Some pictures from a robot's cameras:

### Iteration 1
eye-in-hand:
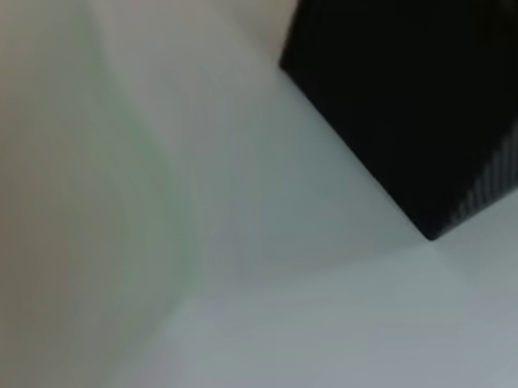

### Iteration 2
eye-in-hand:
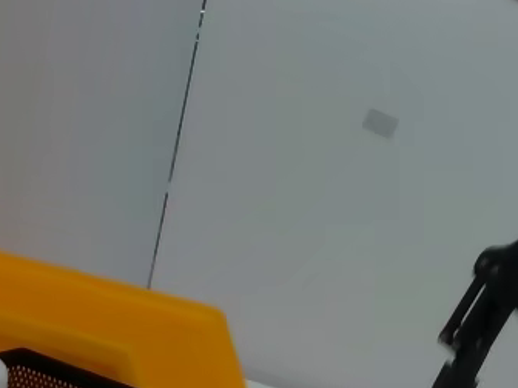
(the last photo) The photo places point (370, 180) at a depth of 864 mm.
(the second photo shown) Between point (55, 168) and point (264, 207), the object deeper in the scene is point (264, 207).

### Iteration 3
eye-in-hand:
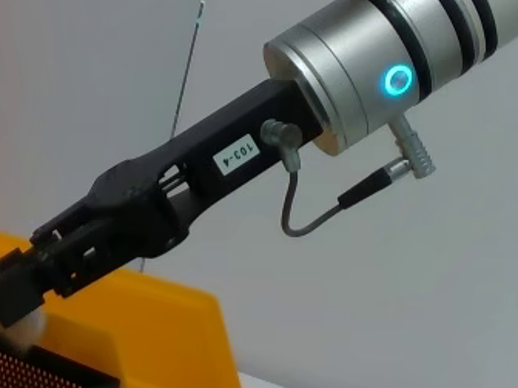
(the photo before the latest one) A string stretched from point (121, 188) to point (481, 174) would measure 322 mm.

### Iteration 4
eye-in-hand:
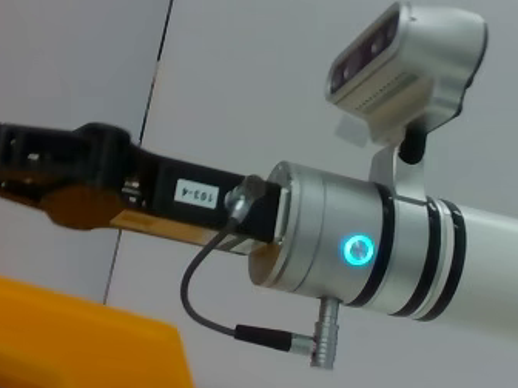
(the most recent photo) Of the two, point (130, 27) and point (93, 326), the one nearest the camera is point (93, 326).
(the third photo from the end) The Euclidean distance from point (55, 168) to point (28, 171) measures 37 mm.
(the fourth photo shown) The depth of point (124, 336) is 539 mm.
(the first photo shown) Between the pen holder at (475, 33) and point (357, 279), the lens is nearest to the pen holder at (475, 33).
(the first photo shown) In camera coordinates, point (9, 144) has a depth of 247 mm.
